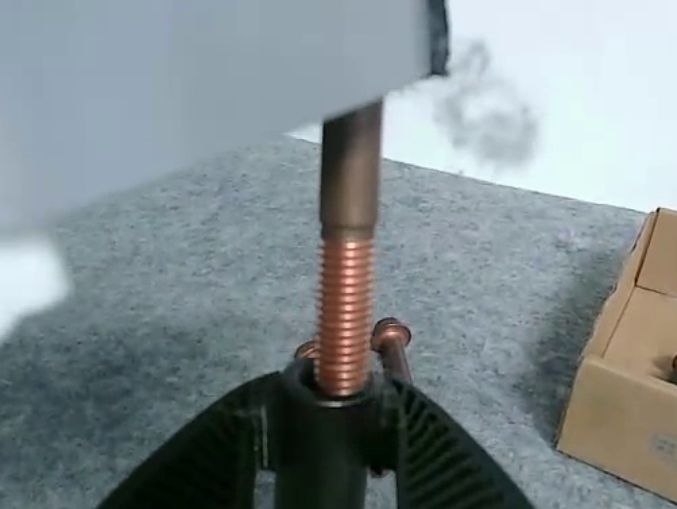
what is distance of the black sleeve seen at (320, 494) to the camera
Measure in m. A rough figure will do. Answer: about 0.11 meters
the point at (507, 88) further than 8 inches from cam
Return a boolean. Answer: true
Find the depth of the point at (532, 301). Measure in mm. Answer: about 347 millimeters
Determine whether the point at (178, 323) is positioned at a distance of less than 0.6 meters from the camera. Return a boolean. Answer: true
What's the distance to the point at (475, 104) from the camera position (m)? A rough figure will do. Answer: about 0.48 meters
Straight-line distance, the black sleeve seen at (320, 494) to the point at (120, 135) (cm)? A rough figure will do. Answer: about 8 centimeters
